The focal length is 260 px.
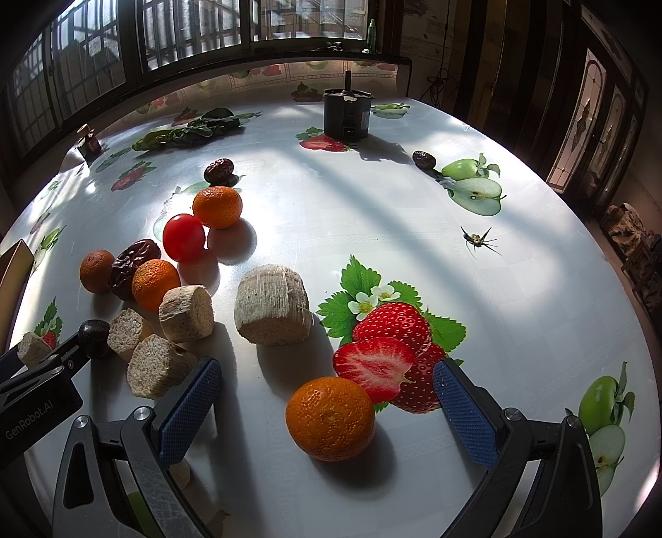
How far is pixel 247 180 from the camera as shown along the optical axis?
20.9cm

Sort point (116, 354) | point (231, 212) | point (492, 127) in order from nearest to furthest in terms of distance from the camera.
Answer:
1. point (116, 354)
2. point (231, 212)
3. point (492, 127)

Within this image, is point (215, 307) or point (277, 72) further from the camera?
point (277, 72)

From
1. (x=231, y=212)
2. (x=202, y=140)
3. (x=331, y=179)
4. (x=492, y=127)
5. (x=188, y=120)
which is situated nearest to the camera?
(x=231, y=212)

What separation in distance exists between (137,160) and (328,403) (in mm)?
424

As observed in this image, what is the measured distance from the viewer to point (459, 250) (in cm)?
15.9

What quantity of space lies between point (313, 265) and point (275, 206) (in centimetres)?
6.7

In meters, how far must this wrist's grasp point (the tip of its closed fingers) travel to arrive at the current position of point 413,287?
0.061

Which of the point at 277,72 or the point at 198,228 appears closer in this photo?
the point at 198,228

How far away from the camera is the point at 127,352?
0.097 meters

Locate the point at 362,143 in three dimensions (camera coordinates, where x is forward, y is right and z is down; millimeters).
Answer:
(264, 42, -167)

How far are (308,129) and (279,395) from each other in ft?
1.040

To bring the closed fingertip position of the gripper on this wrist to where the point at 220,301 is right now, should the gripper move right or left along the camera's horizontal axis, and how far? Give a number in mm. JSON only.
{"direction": "left", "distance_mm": 60}

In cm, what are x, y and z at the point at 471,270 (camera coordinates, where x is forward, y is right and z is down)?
(14.9, 9.6, -1.0)

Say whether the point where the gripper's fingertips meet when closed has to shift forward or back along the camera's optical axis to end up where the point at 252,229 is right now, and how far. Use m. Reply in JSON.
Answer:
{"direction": "forward", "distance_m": 0.039}

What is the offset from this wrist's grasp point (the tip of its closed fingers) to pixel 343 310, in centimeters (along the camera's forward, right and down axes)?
(0.1, 0.7, -2.4)

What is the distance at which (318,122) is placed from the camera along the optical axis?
312 mm

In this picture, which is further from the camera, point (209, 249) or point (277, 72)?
point (277, 72)

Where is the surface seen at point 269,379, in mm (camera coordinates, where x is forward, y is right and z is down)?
(109, -26, 43)

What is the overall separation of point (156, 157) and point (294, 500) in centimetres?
40.6

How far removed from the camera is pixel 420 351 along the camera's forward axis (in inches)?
4.58

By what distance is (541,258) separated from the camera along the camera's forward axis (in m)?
0.145

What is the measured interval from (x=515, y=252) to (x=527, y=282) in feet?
0.092

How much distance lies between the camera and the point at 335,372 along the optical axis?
11.2cm

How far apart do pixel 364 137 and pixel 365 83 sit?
28.2 centimetres

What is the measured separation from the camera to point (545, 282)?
136mm

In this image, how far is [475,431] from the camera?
2.55 inches
